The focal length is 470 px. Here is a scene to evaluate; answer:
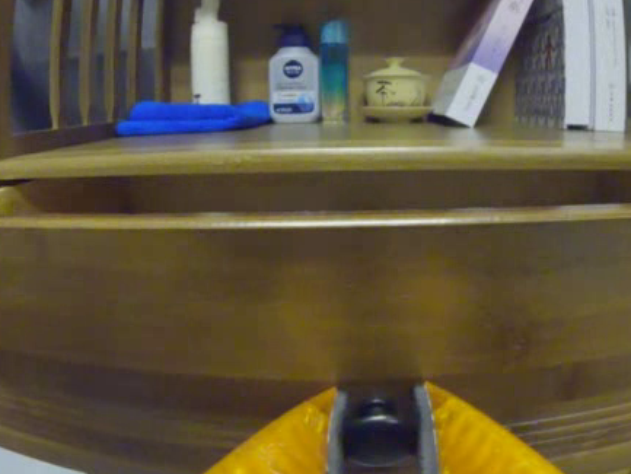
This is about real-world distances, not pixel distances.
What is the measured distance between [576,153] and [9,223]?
0.283 metres

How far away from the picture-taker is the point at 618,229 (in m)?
0.127

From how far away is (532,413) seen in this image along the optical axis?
149 millimetres

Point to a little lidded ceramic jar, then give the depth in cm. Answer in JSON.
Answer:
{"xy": [397, 88], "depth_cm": 48.1}

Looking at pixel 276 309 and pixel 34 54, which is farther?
pixel 34 54

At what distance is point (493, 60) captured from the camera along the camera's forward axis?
38.8 centimetres

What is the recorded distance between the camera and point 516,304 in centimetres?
13.7

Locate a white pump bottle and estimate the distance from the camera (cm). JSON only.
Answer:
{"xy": [209, 45], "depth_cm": 48.8}

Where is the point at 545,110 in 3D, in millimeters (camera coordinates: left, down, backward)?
(-241, -153, -437)

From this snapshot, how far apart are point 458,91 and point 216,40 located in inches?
11.17

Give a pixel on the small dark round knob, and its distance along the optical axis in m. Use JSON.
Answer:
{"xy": [375, 429], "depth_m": 0.128}

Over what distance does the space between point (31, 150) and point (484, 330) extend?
0.357 meters

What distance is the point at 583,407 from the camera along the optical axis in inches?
5.78

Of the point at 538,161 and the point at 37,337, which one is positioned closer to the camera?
the point at 37,337

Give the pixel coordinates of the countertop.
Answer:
(375, 146)

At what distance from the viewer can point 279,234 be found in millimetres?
139

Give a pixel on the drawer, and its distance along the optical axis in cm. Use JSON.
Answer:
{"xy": [362, 315], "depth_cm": 14.4}

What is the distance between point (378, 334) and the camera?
14.5 cm

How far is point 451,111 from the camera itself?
0.414m

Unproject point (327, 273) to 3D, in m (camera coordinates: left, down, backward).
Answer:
(-0.003, 0.013, -0.141)

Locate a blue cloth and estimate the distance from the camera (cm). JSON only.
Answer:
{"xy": [191, 115], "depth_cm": 45.3}

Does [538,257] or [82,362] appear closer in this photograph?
[538,257]

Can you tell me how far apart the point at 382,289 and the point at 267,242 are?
3.8cm
